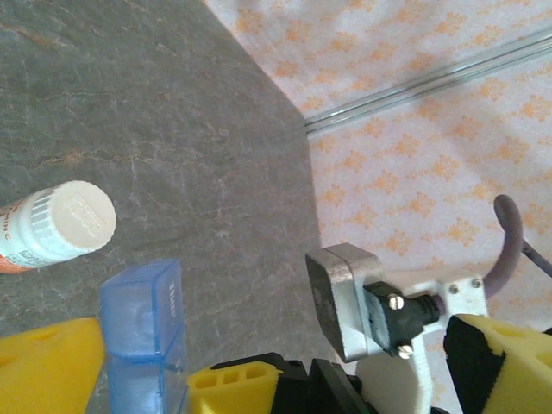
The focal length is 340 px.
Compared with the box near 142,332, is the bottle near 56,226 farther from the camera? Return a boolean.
True
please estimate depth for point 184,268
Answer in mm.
Close to 365 mm.
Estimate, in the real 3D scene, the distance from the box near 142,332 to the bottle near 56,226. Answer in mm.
approx 98 mm
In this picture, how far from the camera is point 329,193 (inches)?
Maybe 32.9 in.
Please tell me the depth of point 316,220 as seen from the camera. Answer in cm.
Roughly 76.6 cm from the viewpoint.
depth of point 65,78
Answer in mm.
Around 289 mm.
